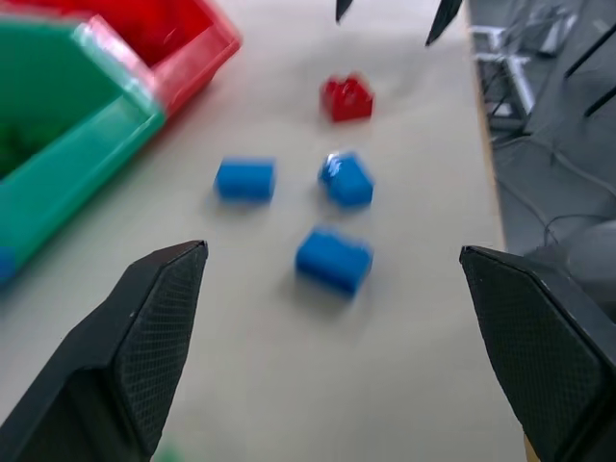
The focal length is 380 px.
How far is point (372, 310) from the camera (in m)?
0.16
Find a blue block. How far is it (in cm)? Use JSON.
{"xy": [337, 260], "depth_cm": 17.4}
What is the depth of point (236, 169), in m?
0.22
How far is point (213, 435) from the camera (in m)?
0.12
